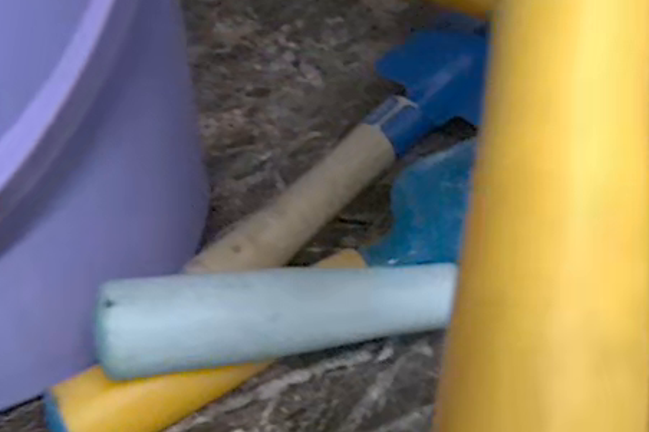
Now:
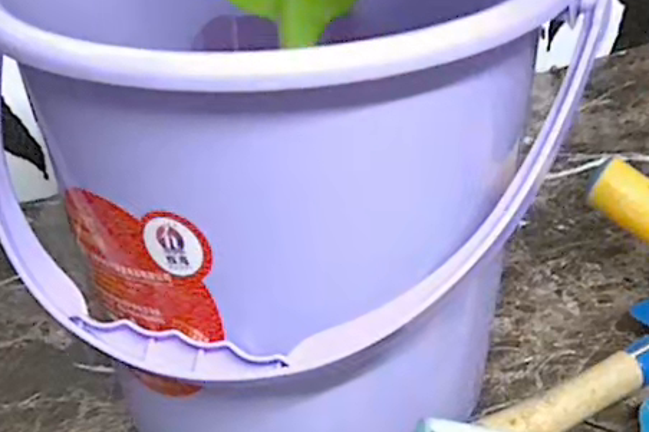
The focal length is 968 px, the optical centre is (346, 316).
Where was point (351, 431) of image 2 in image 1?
[33, 313]
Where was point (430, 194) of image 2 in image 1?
out of view
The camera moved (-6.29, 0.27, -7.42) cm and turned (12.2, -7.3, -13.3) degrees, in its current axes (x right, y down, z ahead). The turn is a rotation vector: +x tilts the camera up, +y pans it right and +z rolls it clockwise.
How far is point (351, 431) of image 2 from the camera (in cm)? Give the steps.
In image 1: (33, 313)
Lens distortion: small, but non-square pixels can throw off triangulation
Estimated depth: about 34.9 cm
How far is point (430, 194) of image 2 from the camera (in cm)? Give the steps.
In image 1: out of view, so can't triangulate
Estimated depth: about 29.9 cm
